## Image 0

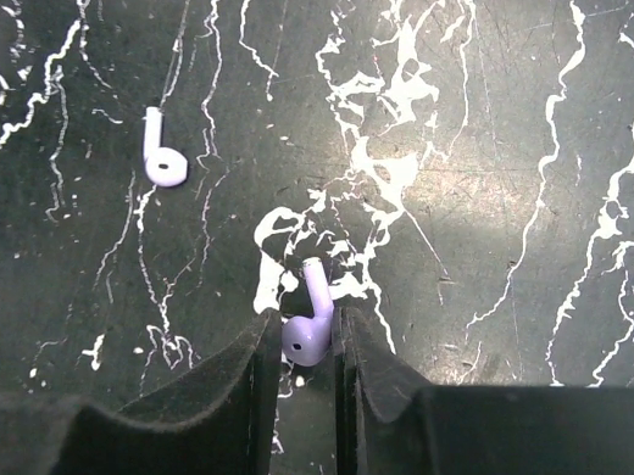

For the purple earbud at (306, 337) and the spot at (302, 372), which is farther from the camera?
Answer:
Given the purple earbud at (306, 337) and the spot at (302, 372), the farther one from the lens is the spot at (302, 372).
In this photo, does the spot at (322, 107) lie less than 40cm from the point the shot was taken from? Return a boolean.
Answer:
true
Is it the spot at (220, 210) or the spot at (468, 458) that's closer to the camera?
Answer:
The spot at (220, 210) and the spot at (468, 458) differ in depth, and the closer of them is the spot at (468, 458).
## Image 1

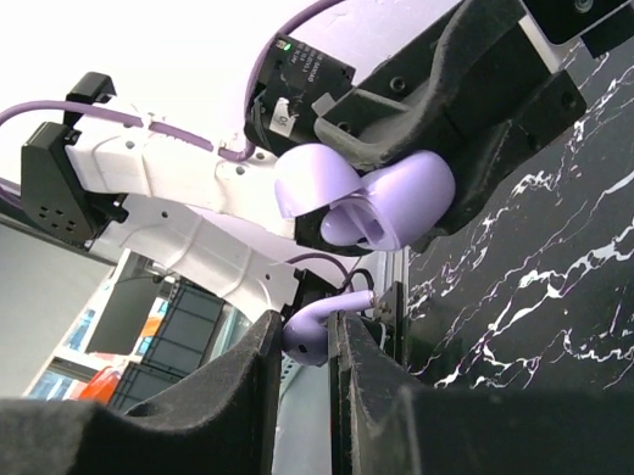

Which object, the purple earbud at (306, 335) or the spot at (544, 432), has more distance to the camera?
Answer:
In this photo, of the purple earbud at (306, 335) and the spot at (544, 432), the more distant one is the purple earbud at (306, 335).
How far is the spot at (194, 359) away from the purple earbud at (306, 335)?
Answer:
From the spot at (194, 359) to the purple earbud at (306, 335) it is 260.8cm.
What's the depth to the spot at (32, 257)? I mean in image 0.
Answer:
The camera sees the spot at (32, 257) at a depth of 21.3cm.
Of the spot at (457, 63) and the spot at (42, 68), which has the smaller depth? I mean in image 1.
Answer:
Out of the spot at (457, 63) and the spot at (42, 68), closest to the camera is the spot at (457, 63).
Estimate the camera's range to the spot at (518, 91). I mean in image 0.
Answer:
The estimated depth of the spot at (518, 91) from the camera is 19.2cm.
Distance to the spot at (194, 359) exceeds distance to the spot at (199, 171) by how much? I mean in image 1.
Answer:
The additional distance from the camera to the spot at (194, 359), beyond the spot at (199, 171), is 222.2cm.
